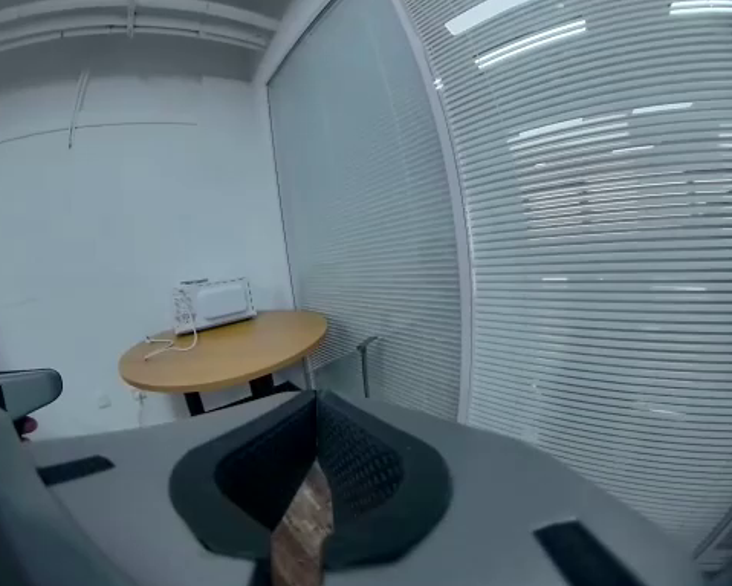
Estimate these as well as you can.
Could you check if the dustpan handle @ (362,351) is closer to the camera than 200 centimeters?
A) Yes
B) No
Answer: A)
Is the point at (402,325) more distant from the camera than 30 centimeters?
A) Yes
B) No
Answer: A)
please estimate depth for the point at (333,201)
A) 44.6 centimeters
B) 9.3 centimeters
C) 20.4 centimeters
D) 97.3 centimeters
Answer: D)
how far away is the point at (491,184) from the camera in this shot
A) 53.5 centimeters
B) 37.9 centimeters
Answer: A)
